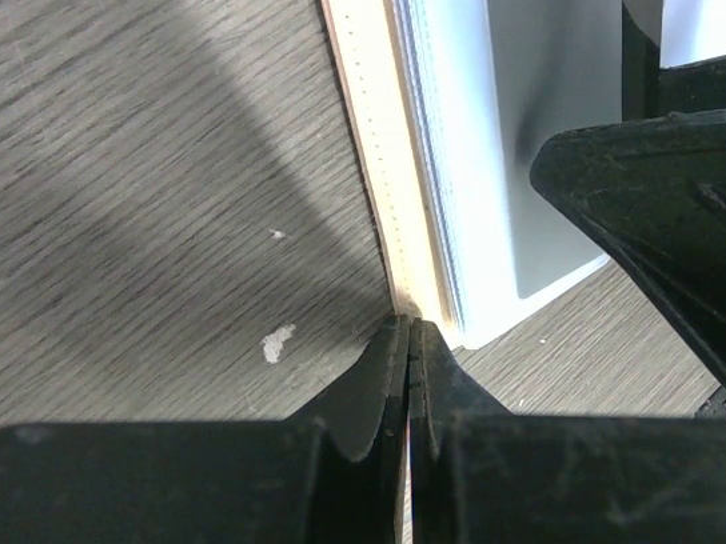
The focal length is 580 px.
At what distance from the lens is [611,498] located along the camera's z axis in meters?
0.03

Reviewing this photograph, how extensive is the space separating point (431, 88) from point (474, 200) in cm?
3.0

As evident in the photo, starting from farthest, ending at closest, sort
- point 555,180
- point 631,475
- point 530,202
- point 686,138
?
point 530,202 > point 555,180 > point 686,138 > point 631,475

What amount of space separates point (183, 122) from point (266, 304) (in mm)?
43

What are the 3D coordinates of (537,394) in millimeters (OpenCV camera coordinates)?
(61, 42, 196)

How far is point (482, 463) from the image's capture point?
3.3 cm

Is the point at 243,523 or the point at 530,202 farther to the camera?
the point at 530,202

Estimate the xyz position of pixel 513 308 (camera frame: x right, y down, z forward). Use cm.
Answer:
(4.3, 1.0, 16.1)

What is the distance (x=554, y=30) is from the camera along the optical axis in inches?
5.15

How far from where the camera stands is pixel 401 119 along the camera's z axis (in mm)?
126

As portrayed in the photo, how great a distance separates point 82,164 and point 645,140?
0.330 ft

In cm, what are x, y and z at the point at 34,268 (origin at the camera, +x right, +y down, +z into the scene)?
(-5.7, -0.1, 10.6)

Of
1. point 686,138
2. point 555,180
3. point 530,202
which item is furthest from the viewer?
point 530,202

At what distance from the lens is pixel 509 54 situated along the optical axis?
0.13 metres

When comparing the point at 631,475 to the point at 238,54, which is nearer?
the point at 631,475

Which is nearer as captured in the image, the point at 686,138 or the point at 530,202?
the point at 686,138

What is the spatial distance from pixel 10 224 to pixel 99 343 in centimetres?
2.8

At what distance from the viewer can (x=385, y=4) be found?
11.3 cm

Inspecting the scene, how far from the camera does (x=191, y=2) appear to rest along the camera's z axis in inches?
3.92

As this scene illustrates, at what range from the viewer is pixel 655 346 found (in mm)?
223

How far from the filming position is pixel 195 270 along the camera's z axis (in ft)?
0.39

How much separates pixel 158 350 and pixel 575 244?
113 mm
